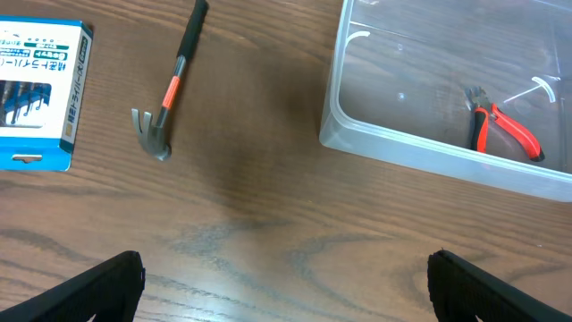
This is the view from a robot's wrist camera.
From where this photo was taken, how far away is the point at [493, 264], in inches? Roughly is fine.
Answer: Somewhere near 12 in.
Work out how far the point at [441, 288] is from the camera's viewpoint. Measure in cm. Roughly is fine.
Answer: Its depth is about 9 cm.
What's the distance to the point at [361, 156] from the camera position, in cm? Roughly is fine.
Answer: 31 cm.
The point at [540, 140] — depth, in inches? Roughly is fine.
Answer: The point at [540, 140] sits about 13 in away.
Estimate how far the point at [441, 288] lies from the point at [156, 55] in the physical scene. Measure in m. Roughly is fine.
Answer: Close to 0.33 m.
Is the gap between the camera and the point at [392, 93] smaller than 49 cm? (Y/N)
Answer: Y
